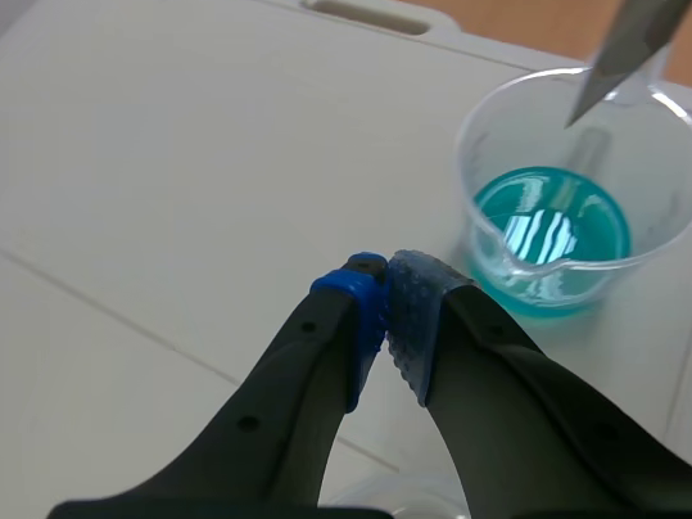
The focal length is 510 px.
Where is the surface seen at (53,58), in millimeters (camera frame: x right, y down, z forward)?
(-238, -163, 404)

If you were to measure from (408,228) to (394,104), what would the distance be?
94 mm

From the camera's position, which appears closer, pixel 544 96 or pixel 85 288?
pixel 544 96

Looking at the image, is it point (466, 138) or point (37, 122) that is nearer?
point (466, 138)

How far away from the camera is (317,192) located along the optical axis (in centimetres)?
31.4

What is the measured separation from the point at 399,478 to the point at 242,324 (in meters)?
0.116

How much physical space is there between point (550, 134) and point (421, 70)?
12.1 centimetres

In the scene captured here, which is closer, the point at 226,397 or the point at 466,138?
the point at 466,138

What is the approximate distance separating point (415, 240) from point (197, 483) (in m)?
0.242

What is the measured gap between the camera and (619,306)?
257mm

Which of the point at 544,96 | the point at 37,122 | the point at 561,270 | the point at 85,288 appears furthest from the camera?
the point at 37,122

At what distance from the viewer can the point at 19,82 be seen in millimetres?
397

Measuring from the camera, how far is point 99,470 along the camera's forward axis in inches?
10.19

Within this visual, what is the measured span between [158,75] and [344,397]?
0.351 meters

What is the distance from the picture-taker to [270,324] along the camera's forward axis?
281mm

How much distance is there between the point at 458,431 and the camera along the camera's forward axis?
3.76 inches

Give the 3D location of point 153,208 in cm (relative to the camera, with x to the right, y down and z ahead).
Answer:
(-12.5, -3.3, 32.7)

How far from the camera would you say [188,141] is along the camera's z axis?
0.347 metres

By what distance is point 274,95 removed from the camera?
354 millimetres

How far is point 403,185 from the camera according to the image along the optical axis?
30.8 cm

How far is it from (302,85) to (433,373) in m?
0.293

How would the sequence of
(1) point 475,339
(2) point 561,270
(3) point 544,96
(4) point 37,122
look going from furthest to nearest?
1. (4) point 37,122
2. (3) point 544,96
3. (2) point 561,270
4. (1) point 475,339

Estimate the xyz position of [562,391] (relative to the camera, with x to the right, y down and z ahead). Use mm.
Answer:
(31, 19, 73)
